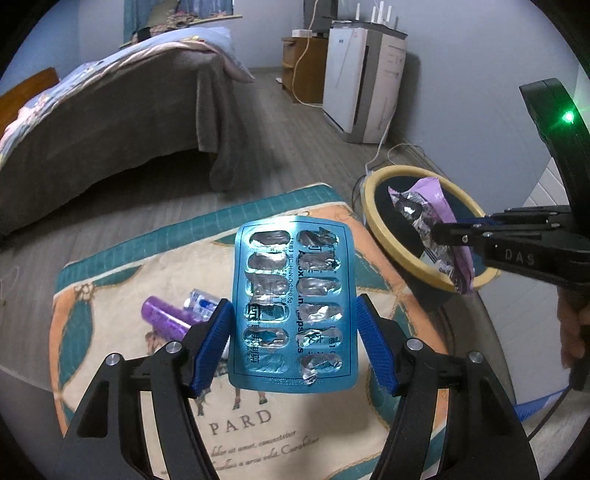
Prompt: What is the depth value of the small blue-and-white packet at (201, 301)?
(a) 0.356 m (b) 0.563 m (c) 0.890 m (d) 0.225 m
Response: d

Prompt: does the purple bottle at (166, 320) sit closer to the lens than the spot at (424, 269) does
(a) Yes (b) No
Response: a

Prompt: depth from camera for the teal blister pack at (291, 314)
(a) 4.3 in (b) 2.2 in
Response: a

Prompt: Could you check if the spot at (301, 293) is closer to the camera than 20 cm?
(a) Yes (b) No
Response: a

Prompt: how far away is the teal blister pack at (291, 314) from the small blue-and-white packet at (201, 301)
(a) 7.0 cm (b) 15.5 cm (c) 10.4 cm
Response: b

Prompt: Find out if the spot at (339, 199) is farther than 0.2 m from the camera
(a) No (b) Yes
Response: b

